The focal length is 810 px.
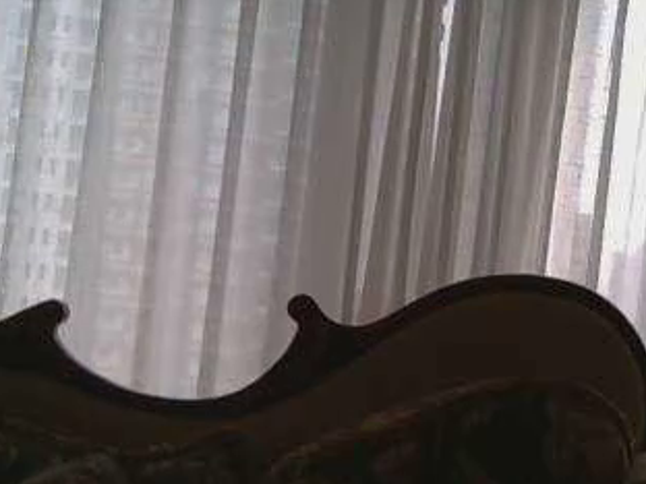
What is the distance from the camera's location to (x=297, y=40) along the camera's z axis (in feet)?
7.968

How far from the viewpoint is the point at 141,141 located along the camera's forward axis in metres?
2.429

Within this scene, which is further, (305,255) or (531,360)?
(305,255)

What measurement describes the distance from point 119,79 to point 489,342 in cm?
137.5

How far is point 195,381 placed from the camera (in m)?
2.345

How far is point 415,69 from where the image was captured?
2401 mm

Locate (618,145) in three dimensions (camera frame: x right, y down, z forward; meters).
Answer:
(0.866, -0.282, 2.349)

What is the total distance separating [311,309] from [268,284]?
2.007 feet

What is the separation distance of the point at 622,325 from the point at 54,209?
5.269 ft

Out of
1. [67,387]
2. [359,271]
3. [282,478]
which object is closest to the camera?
[282,478]

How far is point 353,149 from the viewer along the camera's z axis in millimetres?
2390

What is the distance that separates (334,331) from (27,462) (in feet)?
2.162

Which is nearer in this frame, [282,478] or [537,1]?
[282,478]

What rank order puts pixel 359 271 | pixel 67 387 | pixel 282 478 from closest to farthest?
pixel 282 478, pixel 67 387, pixel 359 271

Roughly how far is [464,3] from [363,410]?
132.8 centimetres

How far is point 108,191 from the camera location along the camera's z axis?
2.421 metres

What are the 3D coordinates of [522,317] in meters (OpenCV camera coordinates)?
(0.426, 0.161, 1.688)

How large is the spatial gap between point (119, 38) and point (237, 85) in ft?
1.184

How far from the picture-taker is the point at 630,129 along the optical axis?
2.351 m

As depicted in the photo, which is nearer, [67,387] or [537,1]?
[67,387]

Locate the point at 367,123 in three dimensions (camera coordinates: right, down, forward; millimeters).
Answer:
(134, -336, 2391)

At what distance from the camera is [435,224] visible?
234.6 cm

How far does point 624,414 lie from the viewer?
161.8cm
